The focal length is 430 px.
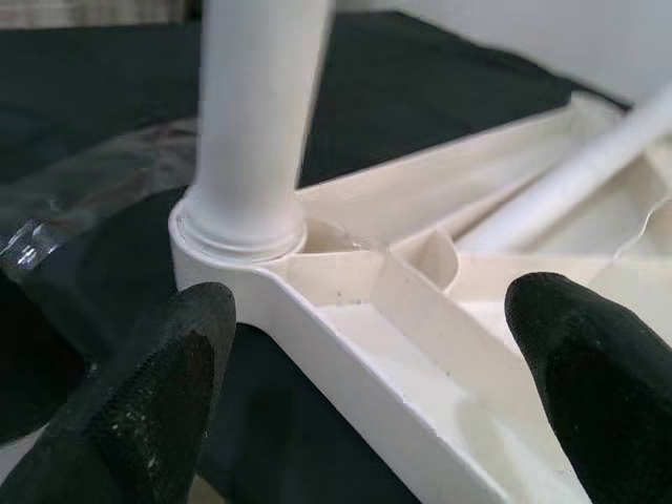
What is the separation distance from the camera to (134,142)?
10.11 inches

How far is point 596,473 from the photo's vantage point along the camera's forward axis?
2.77 inches

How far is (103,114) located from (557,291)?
28.8 centimetres

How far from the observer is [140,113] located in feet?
0.937

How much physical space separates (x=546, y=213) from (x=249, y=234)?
7.21 inches

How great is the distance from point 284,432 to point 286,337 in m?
0.033

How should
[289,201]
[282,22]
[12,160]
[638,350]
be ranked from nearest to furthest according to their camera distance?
1. [638,350]
2. [282,22]
3. [289,201]
4. [12,160]

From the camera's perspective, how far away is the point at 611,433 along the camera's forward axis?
0.067 meters

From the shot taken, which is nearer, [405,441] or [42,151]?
[405,441]

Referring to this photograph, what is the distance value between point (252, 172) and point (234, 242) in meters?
0.028

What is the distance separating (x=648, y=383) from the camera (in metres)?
0.060

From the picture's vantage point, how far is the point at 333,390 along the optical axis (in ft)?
0.496

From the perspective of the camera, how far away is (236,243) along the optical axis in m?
0.153

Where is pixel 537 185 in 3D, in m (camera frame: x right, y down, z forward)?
(0.126, -0.039, 0.267)

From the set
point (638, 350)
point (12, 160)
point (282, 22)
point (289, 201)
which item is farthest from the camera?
point (12, 160)

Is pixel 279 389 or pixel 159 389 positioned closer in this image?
pixel 159 389

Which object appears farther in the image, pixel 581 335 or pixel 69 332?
pixel 69 332

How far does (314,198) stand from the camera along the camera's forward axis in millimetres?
197

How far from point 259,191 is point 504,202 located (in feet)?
0.549

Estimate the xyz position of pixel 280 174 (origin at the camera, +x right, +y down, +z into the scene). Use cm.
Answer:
(-1.8, -2.4, 14.1)

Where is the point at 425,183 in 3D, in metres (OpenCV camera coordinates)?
(0.054, -0.039, 0.260)

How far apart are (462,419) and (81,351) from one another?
141mm

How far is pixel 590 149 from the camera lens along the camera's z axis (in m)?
0.308
